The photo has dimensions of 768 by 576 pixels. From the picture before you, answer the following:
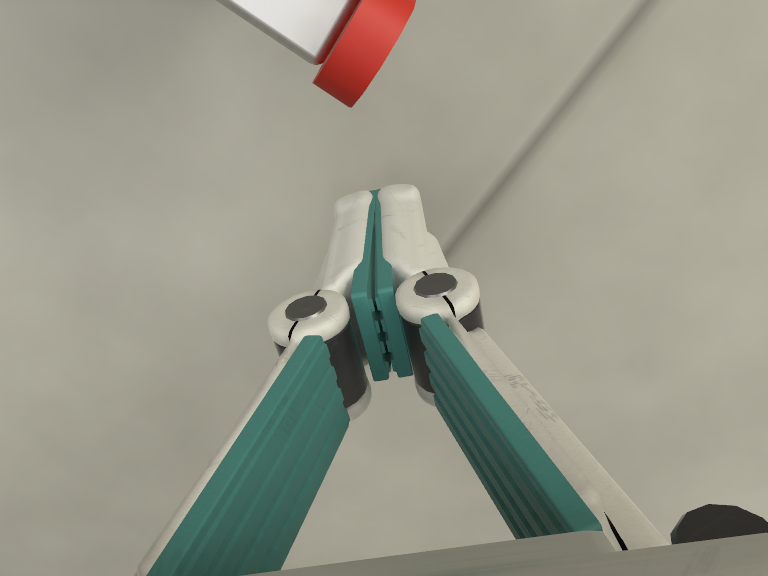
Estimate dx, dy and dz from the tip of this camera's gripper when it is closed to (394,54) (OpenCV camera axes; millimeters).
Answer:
(4, -67, 35)

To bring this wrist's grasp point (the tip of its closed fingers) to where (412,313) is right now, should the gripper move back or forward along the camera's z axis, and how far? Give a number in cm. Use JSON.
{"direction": "back", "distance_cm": 5.2}

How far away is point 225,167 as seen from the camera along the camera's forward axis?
0.744 feet

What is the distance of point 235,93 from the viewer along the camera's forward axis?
0.700 ft

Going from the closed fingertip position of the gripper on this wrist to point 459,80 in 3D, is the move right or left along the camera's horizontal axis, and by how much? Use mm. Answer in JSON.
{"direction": "right", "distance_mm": 26}

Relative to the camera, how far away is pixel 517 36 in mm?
204

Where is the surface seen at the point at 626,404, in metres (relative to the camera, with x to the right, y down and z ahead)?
(0.111, 0.053, 0.284)

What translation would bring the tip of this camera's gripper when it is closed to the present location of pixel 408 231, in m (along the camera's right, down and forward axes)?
(0.006, -0.003, -0.022)

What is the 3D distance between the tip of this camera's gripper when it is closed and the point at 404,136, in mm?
66

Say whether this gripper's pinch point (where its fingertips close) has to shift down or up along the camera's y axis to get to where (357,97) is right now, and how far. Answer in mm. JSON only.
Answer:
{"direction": "up", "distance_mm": 19}

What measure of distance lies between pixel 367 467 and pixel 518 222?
0.474ft

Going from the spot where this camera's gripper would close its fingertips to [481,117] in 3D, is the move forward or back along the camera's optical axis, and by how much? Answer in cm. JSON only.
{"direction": "forward", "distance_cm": 4.5}

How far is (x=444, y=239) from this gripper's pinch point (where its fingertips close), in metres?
0.074

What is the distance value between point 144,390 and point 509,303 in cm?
16.7

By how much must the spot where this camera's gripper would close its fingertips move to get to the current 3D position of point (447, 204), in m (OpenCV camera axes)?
(0.024, -0.021, 0.062)

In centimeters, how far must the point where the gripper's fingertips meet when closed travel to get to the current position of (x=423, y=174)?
6.6

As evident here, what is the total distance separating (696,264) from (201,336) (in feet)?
0.674

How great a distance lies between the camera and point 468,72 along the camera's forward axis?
0.210 m

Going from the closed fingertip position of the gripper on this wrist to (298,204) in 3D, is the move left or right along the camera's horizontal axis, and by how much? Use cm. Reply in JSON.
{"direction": "left", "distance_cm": 3.2}

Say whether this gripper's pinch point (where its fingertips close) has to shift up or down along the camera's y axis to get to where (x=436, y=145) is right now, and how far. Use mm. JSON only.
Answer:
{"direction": "up", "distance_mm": 40}
